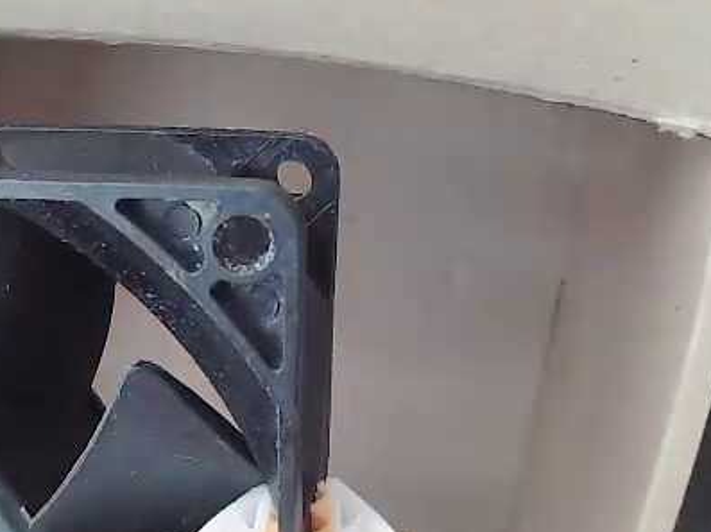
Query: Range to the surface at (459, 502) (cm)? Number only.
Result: 23
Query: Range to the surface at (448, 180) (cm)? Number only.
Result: 21
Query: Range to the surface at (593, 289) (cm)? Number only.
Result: 19
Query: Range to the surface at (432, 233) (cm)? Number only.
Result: 22
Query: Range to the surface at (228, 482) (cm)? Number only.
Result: 13
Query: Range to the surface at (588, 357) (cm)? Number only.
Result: 18
